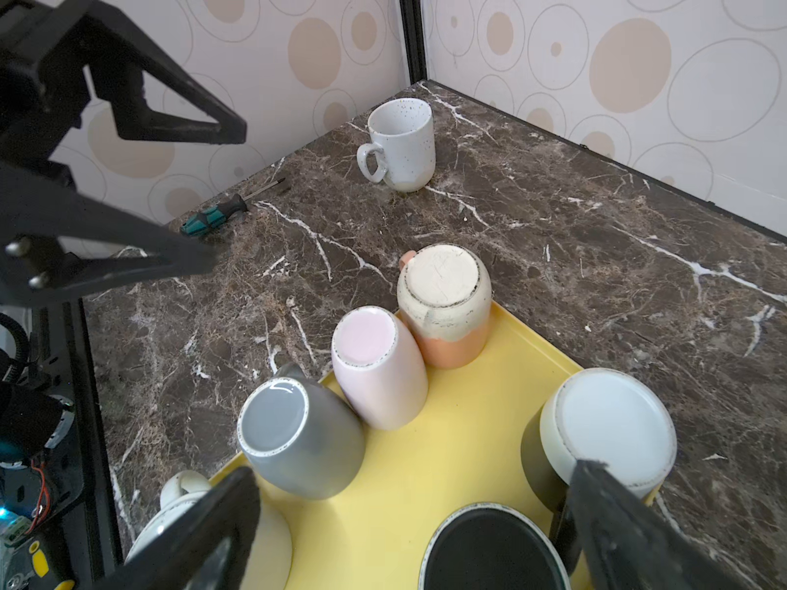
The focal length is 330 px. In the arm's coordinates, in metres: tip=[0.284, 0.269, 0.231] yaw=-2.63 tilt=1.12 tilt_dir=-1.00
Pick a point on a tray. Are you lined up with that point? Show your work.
Tray: pixel (444, 463)
Going straight down, the gripper lands at: (440, 520)
Error right in the picture ≈ 0.000 m
Error up in the picture ≈ 0.047 m
Picture right, in the arm's axes = (cos(yaw), sin(yaw)) = (cos(-2.63), sin(-2.63)) = (-0.872, -0.490)
Picture up, in the arm's axes = (-sin(yaw), cos(yaw)) = (0.490, -0.872)
Move = error right × picture right + error up × picture up = 0.000 × (-0.872, -0.490) + 0.047 × (0.490, -0.872) = (0.023, -0.041) m
New position = tip + move = (0.284, 0.269) + (0.023, -0.041) = (0.307, 0.228) m
Length of the move = √(0.023² + (-0.041)²) = 0.047 m
Lined up (within 0.02 m)? 0.047 ≥ 0.02, so no
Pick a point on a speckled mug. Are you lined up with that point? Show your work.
Speckled mug: pixel (402, 146)
Going straight down, the gripper lands at: (440, 520)
Error right in the picture ≈ -0.031 m
Error up in the picture ≈ 0.395 m
Picture right, in the arm's axes = (cos(yaw), sin(yaw)) = (cos(-2.63), sin(-2.63)) = (-0.872, -0.490)
Picture up, in the arm's axes = (-sin(yaw), cos(yaw)) = (0.490, -0.872)
Move = error right × picture right + error up × picture up = -0.031 × (-0.872, -0.490) + 0.395 × (0.490, -0.872) = (0.221, -0.329) m
New position = tip + move = (0.284, 0.269) + (0.221, -0.329) = (0.505, -0.060) m
Length of the move = √(0.221² + (-0.329)²) = 0.396 m
Lined up (within 0.02 m)? 0.396 ≥ 0.02, so no
